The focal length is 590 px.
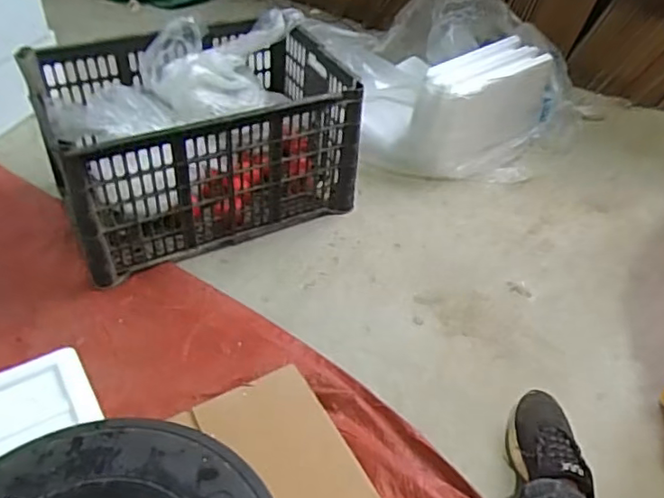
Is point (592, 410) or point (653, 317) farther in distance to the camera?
point (653, 317)

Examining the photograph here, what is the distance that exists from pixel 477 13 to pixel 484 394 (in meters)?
1.132

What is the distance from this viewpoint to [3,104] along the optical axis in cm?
144.8

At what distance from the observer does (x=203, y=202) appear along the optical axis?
1159 millimetres

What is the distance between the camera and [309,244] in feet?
4.129

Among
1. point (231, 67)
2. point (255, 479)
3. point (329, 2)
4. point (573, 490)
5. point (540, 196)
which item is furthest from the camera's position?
point (329, 2)

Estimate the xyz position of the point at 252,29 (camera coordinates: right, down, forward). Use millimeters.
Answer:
(-182, -500, 1347)

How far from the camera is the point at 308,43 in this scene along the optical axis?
4.275ft

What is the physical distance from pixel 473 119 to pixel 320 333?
69.0cm

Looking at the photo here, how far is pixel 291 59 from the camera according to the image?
1.373 meters

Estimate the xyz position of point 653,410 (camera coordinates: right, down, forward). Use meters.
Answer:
(0.533, 0.268, 0.964)

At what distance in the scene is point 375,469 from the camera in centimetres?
83.0

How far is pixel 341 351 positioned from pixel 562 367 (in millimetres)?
391

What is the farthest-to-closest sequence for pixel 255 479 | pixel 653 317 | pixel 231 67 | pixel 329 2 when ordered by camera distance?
pixel 329 2 > pixel 231 67 > pixel 653 317 > pixel 255 479

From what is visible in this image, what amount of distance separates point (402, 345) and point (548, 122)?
0.857m

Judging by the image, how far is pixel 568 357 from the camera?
104.3 cm

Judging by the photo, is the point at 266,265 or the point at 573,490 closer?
the point at 573,490

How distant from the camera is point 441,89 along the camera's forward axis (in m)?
1.308

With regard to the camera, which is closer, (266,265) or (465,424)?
(465,424)

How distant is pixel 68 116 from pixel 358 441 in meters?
0.873

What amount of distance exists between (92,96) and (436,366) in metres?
0.889

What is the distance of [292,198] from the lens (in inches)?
49.72

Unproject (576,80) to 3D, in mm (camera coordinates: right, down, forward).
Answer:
(746, -514, 1797)
